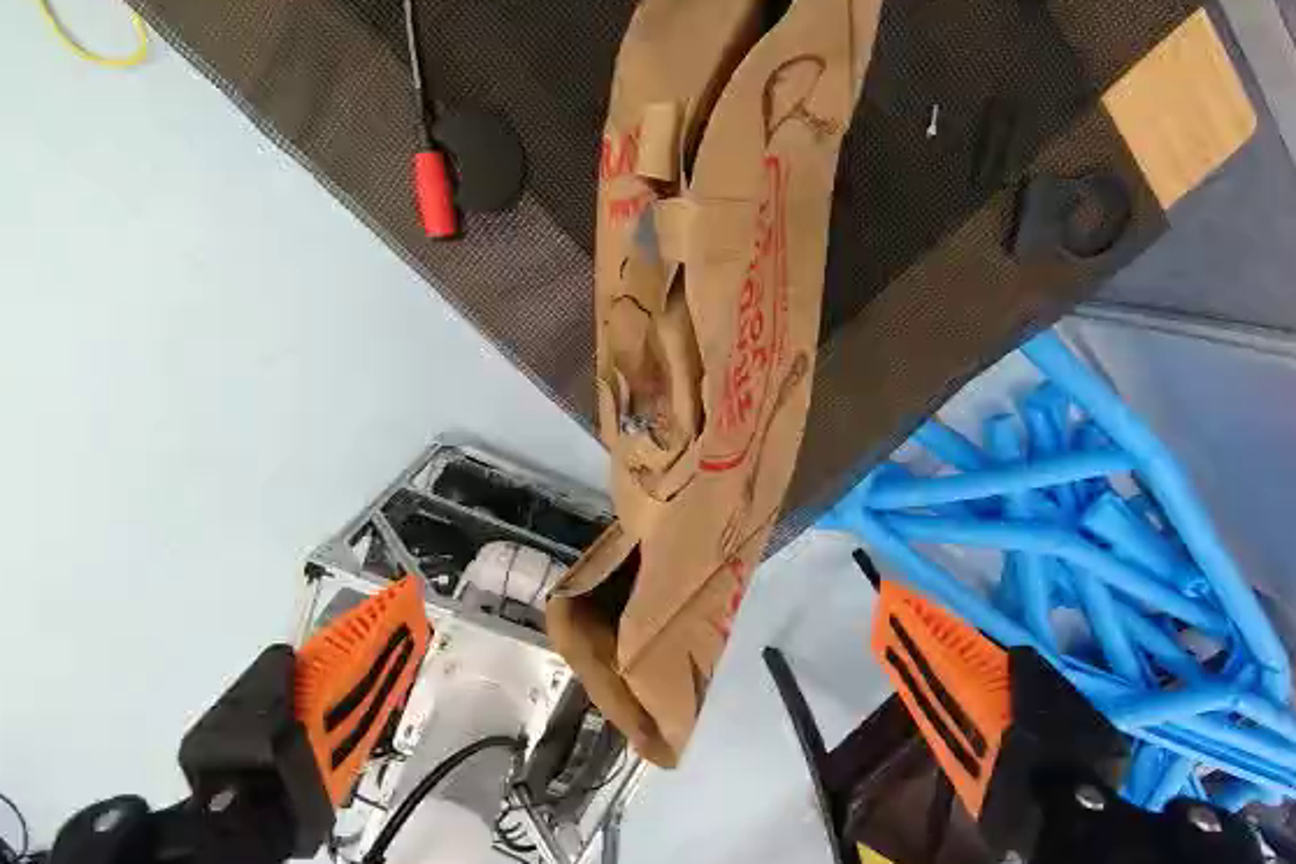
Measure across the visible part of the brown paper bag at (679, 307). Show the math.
Physical span ~ 18.9 cm
Edge pixels: (594, 291), (815, 335)
Span in the image = sqrt((815 - 594)**2 + (335 - 291)**2) = 225 px
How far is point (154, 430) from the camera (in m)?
1.205
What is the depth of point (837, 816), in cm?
102.9
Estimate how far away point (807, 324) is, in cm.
46.7
